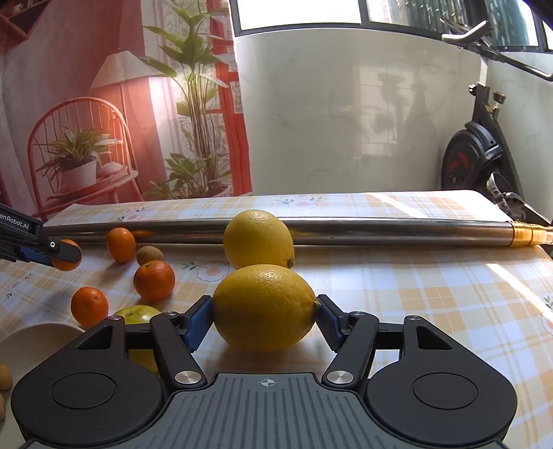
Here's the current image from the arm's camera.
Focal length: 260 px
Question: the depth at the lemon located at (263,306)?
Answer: Approximately 11.8 cm

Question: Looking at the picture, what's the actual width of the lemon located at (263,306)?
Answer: Approximately 5.1 cm

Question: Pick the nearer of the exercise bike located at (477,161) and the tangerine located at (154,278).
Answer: The tangerine

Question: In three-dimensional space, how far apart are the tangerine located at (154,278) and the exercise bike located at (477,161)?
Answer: Approximately 110.3 cm

